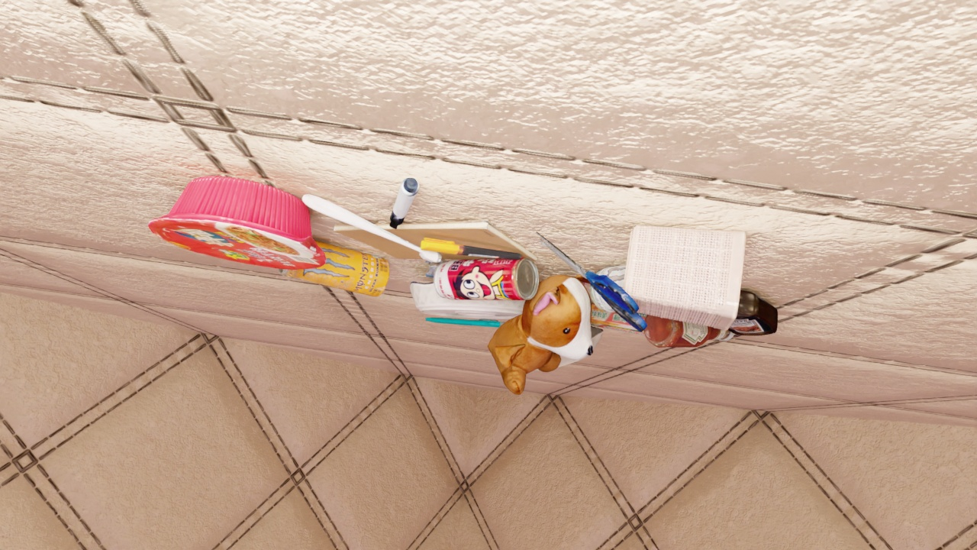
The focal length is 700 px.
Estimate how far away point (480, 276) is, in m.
0.876
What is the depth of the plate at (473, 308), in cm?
106.4
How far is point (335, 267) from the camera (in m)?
0.951
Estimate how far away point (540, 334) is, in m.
0.878
